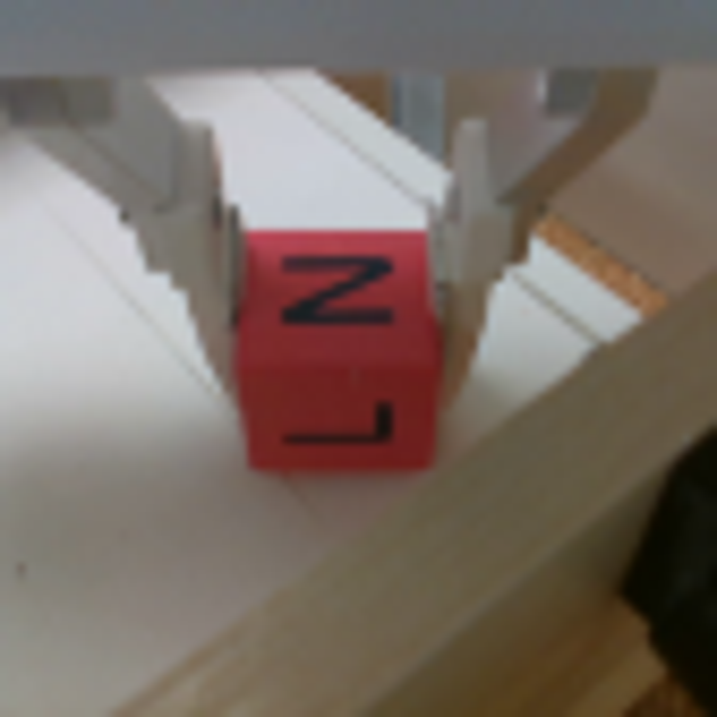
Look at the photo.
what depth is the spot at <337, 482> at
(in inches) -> Approximately 6.9 inches.
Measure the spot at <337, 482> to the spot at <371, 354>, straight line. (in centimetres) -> Somewhere around 2.6 centimetres.
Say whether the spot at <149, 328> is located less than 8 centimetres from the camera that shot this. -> No
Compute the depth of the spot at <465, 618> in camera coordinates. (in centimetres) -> 8.7 centimetres or so.
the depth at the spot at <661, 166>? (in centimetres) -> The spot at <661, 166> sits about 27.5 centimetres away.
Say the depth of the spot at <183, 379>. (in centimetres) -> I'd estimate 18.9 centimetres.
